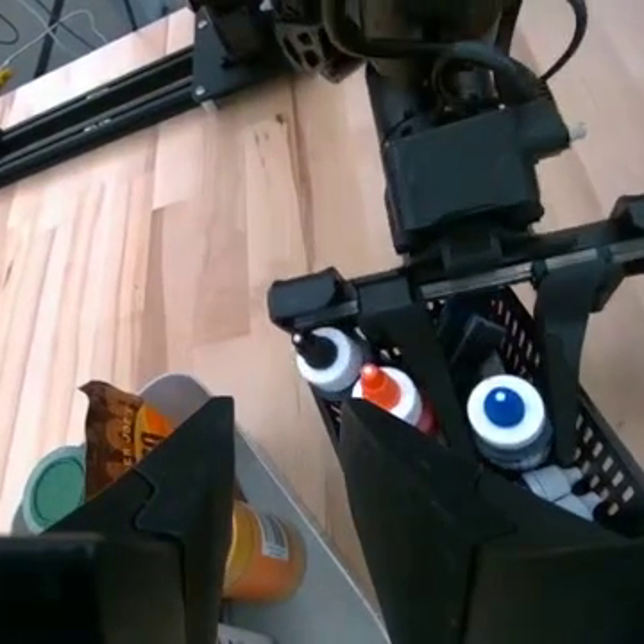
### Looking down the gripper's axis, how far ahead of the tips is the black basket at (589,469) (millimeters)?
about 110 mm

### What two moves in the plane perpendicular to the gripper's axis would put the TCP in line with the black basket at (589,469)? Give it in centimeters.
right by 13.7 cm, down by 8.3 cm

